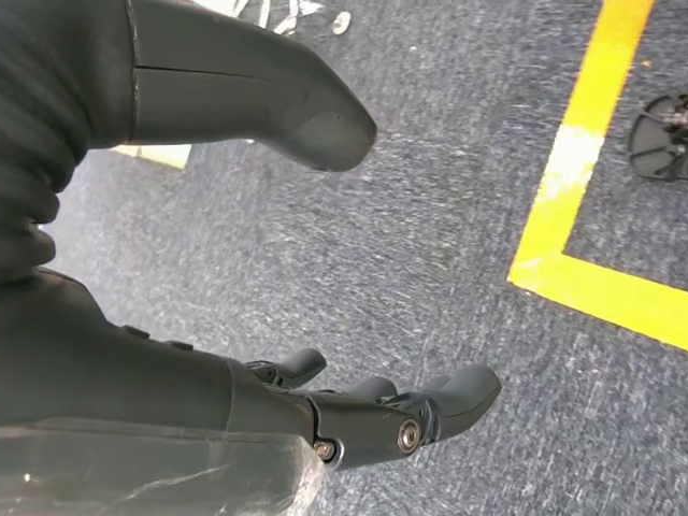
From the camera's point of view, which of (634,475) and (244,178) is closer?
(634,475)

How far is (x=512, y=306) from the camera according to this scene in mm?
669

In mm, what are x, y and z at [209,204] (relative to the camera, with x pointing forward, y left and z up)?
(1353, 383, 152)

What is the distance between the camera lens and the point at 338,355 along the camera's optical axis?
0.907 meters

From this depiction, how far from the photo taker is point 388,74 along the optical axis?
0.918m

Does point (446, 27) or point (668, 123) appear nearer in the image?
point (668, 123)

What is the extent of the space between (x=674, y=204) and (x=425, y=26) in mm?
555

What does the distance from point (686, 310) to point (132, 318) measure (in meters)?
1.584

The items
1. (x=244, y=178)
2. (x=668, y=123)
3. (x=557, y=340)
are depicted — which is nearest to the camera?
(x=668, y=123)

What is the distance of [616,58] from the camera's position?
0.610 metres

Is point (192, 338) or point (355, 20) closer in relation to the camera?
point (355, 20)

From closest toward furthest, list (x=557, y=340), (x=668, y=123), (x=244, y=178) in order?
(x=668, y=123) < (x=557, y=340) < (x=244, y=178)

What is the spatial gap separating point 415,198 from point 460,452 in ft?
1.404

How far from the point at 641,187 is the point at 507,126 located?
225 mm

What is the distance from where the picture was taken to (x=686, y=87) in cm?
54.5

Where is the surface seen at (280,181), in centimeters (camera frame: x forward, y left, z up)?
(112.3, 15.1, 18.4)

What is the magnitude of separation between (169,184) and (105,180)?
63.7 centimetres

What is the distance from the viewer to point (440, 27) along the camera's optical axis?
83.9 centimetres

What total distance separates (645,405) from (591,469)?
107mm

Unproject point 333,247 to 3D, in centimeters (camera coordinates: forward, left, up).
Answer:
(95.8, 1.9, 2.1)

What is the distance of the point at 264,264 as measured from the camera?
1119mm

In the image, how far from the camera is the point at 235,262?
47.45 inches

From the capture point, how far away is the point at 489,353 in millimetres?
682
